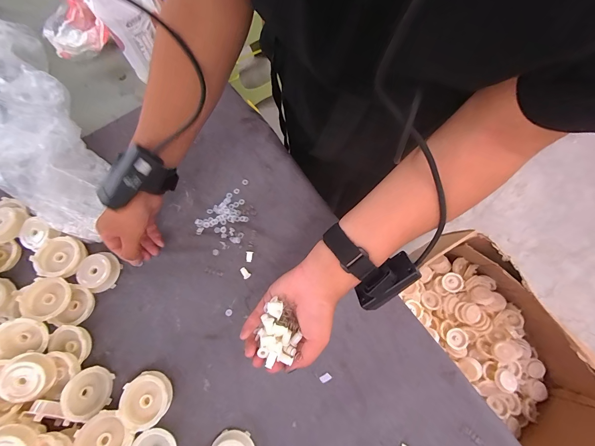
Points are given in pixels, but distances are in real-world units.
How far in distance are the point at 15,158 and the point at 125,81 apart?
0.23 metres

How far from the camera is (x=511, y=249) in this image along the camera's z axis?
3.711 ft

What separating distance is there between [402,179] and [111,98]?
560mm

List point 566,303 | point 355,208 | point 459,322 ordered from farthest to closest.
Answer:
point 566,303 → point 459,322 → point 355,208

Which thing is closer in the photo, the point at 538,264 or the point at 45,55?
the point at 45,55

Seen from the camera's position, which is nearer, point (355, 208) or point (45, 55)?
point (355, 208)

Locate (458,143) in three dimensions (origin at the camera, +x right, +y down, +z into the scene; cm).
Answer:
(13.6, -6.8, 24.4)

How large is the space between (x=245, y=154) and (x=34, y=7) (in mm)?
625

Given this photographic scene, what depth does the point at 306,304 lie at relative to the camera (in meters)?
0.30

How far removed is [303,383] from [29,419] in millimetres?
326

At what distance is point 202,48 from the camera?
0.895 ft

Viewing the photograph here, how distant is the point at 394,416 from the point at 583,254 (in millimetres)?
1255

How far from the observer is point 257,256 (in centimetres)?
43.4

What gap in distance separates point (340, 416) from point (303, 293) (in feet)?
0.64

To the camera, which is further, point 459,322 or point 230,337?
point 459,322

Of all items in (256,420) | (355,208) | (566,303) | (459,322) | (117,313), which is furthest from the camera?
(566,303)

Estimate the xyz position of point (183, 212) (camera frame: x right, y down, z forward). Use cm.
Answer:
(-18.4, -1.6, 46.3)

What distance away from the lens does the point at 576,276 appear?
1123 millimetres

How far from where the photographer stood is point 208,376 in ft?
1.27

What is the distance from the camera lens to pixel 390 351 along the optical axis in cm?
39.5

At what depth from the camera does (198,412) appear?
1.219 feet

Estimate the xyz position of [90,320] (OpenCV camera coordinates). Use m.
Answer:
(-0.293, 0.138, 0.407)

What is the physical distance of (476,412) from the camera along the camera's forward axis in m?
0.37
